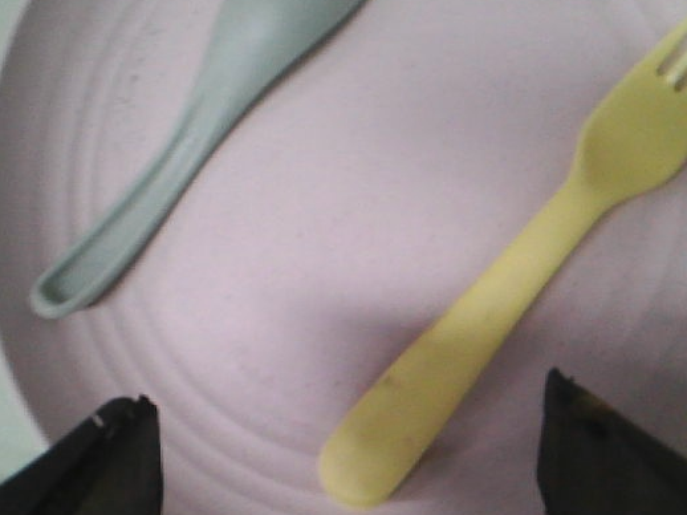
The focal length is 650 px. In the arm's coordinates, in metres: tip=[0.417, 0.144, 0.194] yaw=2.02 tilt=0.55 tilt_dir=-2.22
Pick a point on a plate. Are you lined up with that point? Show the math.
Plate: at (377, 181)
Going straight down, the gripper lands at: (408, 407)
Error right in the picture ≈ -0.007 m
Error up in the picture ≈ 0.062 m
Picture right, in the arm's axes = (cos(yaw), sin(yaw)) = (cos(2.02), sin(2.02)) = (-0.434, 0.901)
Picture up, in the arm's axes = (-sin(yaw), cos(yaw)) = (-0.901, -0.434)
Move = error right × picture right + error up × picture up = -0.007 × (-0.434, 0.901) + 0.062 × (-0.901, -0.434) = (-0.053, -0.033) m
Goal = tip + move = (0.417, 0.144) + (-0.053, -0.033) = (0.364, 0.111) m
Distance to move = √((-0.053)² + (-0.033)²) = 0.062 m
Lined up (within 0.02 m)? 0.062 ≥ 0.02, so no
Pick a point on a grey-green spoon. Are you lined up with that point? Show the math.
Grey-green spoon: at (285, 4)
Going straight down, the gripper lands at: (408, 407)
Error right in the picture ≈ -0.027 m
Error up in the picture ≈ 0.110 m
Picture right, in the arm's axes = (cos(yaw), sin(yaw)) = (cos(2.02), sin(2.02)) = (-0.434, 0.901)
Picture up, in the arm's axes = (-sin(yaw), cos(yaw)) = (-0.901, -0.434)
Move = error right × picture right + error up × picture up = -0.027 × (-0.434, 0.901) + 0.110 × (-0.901, -0.434) = (-0.087, -0.072) m
Goal = tip + move = (0.417, 0.144) + (-0.087, -0.072) = (0.330, 0.072) m
Distance to move = √((-0.087)² + (-0.072)²) = 0.113 m
Lined up (within 0.02 m)? 0.113 ≥ 0.02, so no
